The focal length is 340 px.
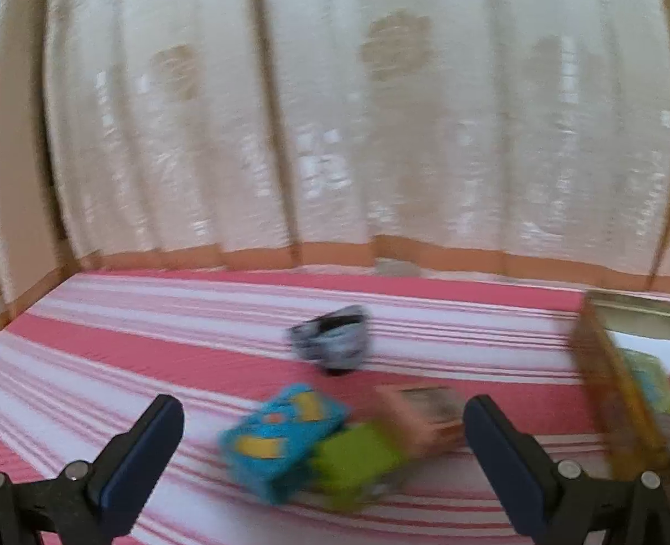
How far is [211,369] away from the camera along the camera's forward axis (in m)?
0.248

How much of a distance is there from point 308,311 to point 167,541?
241 millimetres

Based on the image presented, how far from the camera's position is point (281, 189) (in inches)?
14.38

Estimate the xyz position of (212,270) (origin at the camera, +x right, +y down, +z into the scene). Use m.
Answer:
(-0.159, -0.004, 0.422)

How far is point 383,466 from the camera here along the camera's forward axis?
138 mm

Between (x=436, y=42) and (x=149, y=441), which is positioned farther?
(x=436, y=42)

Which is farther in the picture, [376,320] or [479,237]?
[479,237]

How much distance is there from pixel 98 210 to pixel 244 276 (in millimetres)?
252

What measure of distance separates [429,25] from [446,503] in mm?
389

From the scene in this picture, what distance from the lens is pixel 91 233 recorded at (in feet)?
1.394

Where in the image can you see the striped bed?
(110,344)

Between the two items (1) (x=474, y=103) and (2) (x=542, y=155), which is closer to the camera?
(1) (x=474, y=103)

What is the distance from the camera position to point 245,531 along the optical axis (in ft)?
0.423

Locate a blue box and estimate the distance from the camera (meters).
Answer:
(279, 438), 0.154 meters

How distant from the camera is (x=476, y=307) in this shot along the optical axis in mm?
328

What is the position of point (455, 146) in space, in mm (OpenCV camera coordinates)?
(125, -132, 318)

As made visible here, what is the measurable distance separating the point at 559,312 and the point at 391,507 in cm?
28.7

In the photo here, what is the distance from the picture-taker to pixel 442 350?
0.874ft

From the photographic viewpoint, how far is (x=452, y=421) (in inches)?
6.11
